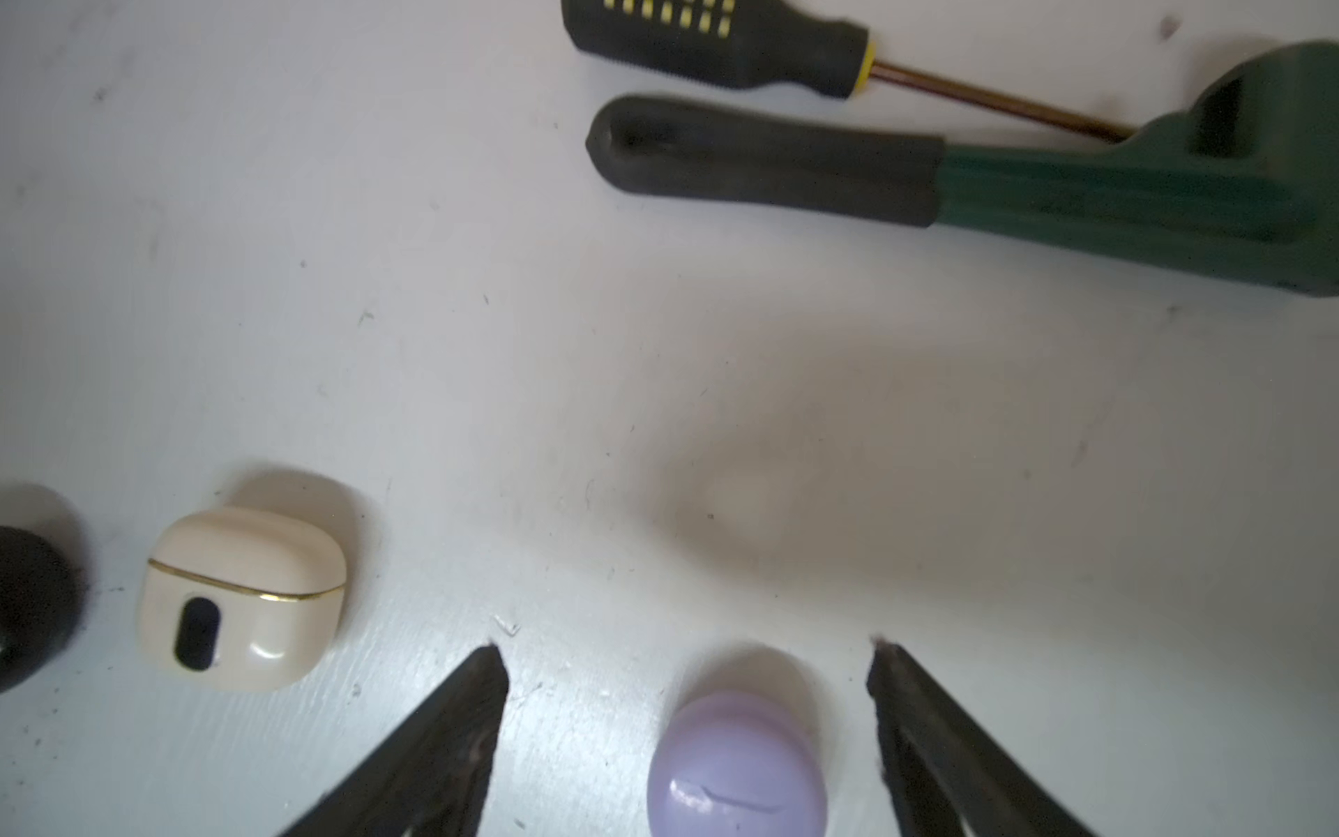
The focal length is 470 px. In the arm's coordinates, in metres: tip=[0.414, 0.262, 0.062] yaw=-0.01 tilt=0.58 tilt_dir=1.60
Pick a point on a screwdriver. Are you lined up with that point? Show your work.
Screwdriver: at (736, 44)
Spot straight below the gripper: (685, 599)
Error right in the picture ≈ 0.016 m
Error up in the picture ≈ 0.150 m
Picture right, in the arm's axes = (cos(yaw), sin(yaw)) = (cos(-0.01), sin(-0.01)) = (1.000, -0.010)
Picture up, in the arm's axes = (-sin(yaw), cos(yaw)) = (0.010, 1.000)
Move = error right × picture right + error up × picture up = 0.016 × (1.000, -0.010) + 0.150 × (0.010, 1.000) = (0.018, 0.150) m
Target = tip + move = (0.414, 0.262) + (0.018, 0.150) = (0.432, 0.412) m
Length of the move = √(0.018² + 0.150²) = 0.151 m
Lined up (within 0.02 m)? 0.151 ≥ 0.02, so no
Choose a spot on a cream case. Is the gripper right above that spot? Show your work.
Cream case: at (244, 579)
Spot straight below the gripper: (685, 599)
Error right in the picture ≈ -0.120 m
Error up in the picture ≈ 0.011 m
Picture right, in the arm's axes = (cos(yaw), sin(yaw)) = (cos(-0.01), sin(-0.01)) = (1.000, -0.010)
Picture up, in the arm's axes = (-sin(yaw), cos(yaw)) = (0.010, 1.000)
Move = error right × picture right + error up × picture up = -0.120 × (1.000, -0.010) + 0.011 × (0.010, 1.000) = (-0.120, 0.012) m
Target = tip + move = (0.414, 0.262) + (-0.120, 0.012) = (0.294, 0.274) m
Length of the move = √((-0.120)² + 0.012²) = 0.121 m
Lined up (within 0.02 m)? 0.121 ≥ 0.02, so no
